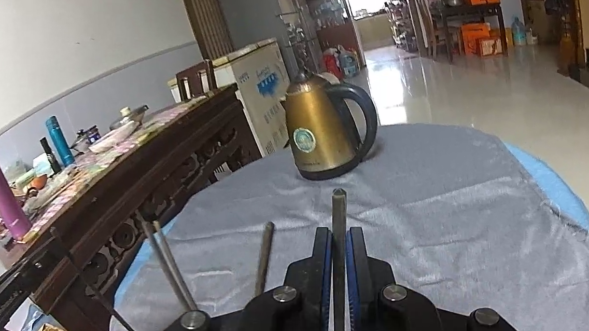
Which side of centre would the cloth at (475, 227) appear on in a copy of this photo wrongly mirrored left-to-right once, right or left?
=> left
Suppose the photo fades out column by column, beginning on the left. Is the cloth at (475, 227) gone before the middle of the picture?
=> no
